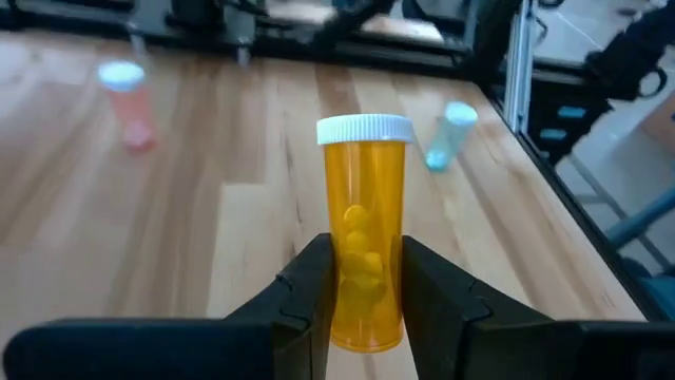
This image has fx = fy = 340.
Which is closer: the pink bottle at x=128, y=100, the orange medicine bottle at x=363, y=221? Answer in a sentence.
It's the orange medicine bottle.
The white cap is how far from the camera? Use centimetres. Round it. Tell me briefly.
Somewhere near 9 cm.
